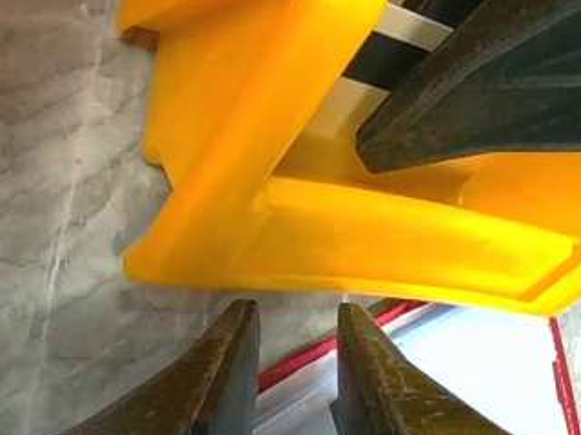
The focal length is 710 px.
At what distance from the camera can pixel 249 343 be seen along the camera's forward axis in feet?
0.456

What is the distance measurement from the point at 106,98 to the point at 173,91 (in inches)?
0.92

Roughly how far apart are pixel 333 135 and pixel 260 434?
0.069 metres

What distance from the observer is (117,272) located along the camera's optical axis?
151 mm

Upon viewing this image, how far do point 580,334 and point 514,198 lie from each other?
0.097 metres

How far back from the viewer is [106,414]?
89 millimetres

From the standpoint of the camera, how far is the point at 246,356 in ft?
0.430

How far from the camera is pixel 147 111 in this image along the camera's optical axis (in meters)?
0.148

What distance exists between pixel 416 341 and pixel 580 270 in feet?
0.154

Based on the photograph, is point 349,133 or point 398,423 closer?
point 398,423

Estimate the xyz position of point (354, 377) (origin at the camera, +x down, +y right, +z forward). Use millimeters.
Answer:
(27, 11, 121)

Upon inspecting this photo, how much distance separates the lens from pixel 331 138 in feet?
0.511

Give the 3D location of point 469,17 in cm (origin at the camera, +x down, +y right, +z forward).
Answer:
(-3.8, 3.4, 13.6)

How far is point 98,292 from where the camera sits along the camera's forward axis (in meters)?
0.149

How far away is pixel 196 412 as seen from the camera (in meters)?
0.092

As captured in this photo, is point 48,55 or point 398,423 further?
point 48,55

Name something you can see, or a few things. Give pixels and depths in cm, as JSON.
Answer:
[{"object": "yellow bin", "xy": [324, 64], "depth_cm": 9.1}]
